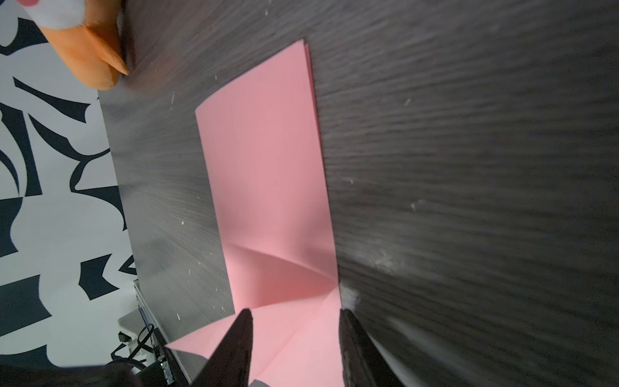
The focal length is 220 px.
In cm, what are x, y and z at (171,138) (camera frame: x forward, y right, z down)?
(21.2, -12.3, -5.2)

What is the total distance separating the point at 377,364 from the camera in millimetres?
62

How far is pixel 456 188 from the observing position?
2.47 inches

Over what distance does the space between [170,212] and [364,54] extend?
26.4 cm

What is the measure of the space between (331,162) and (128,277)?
2.445 feet

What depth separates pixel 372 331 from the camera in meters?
0.091

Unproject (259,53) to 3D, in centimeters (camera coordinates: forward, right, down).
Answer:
(10.8, -1.9, -6.6)

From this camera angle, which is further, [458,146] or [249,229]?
[249,229]

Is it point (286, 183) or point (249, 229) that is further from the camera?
point (249, 229)

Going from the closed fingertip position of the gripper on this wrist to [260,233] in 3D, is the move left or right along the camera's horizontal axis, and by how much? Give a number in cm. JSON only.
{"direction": "left", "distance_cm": 2.1}

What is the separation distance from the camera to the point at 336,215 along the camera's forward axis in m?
0.094

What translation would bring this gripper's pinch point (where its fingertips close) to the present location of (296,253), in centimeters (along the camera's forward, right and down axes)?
(2.0, 0.1, -2.2)

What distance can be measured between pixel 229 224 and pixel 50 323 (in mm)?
690

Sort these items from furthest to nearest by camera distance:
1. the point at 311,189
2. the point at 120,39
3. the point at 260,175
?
1. the point at 120,39
2. the point at 260,175
3. the point at 311,189

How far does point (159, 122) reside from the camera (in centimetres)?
23.1

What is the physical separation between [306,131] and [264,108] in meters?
0.030

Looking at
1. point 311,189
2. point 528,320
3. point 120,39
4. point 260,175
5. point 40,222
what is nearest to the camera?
point 528,320

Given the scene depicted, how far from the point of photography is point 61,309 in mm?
520

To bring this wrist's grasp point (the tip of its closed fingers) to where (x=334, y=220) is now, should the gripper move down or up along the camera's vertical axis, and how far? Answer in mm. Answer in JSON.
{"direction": "up", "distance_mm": 40}

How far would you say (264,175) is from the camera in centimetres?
12.0

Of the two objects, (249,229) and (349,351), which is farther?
(249,229)

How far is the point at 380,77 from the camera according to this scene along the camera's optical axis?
0.072m

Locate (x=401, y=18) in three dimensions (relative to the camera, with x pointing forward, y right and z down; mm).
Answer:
(65, 31, -50)

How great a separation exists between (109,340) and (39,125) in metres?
0.534

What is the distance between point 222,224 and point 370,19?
147 millimetres

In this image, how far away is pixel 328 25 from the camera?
0.266 feet

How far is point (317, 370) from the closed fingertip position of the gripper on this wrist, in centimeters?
4.8
